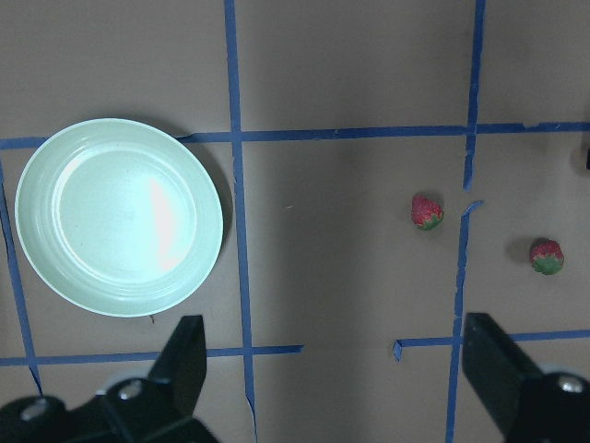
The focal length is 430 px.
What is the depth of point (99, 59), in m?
0.405
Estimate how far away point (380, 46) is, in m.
0.415
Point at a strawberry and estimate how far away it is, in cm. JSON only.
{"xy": [427, 211], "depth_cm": 42.6}
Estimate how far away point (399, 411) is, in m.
0.515
